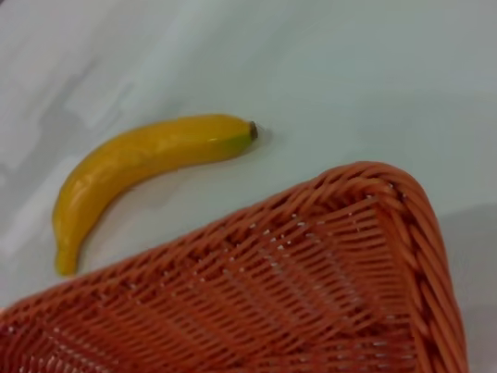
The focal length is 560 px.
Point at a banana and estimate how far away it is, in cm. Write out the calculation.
Pixel: (140, 165)
Opposite edges: (54, 233), (220, 114)
Size in pixels = √((220 − 54)² + (233 − 114)²) = 204 px
Physical size ≈ 15.8 cm
Distance from the camera = focal length × physical size ÷ size in pixels = 560 × 15.8 ÷ 204 = 43.4 cm
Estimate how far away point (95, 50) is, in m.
0.57
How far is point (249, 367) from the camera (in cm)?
33.2
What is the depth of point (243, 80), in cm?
46.4
